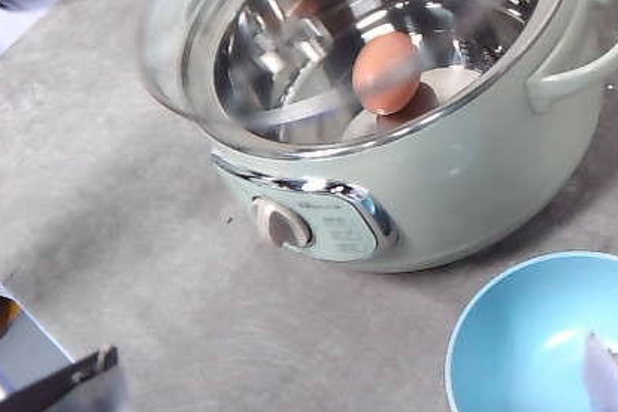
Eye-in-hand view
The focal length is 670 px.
Tell me whether the blue bowl-shaped plate at column 520, row 405 is left or right of the brown egg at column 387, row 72 in the image.
right
The brown egg is the goal: which vertical direction on screen gets the blue bowl-shaped plate at column 520, row 405 there?
up
